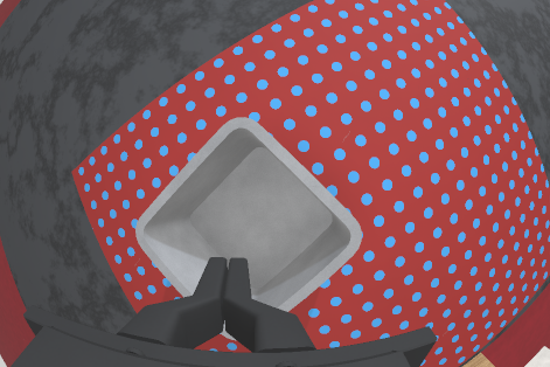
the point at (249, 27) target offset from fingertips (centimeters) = 0.4 to the right; 14.6 up; 16.5 forward
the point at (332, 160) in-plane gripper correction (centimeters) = 7.3 to the right; 2.3 up
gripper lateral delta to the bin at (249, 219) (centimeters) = 0.5 to the right
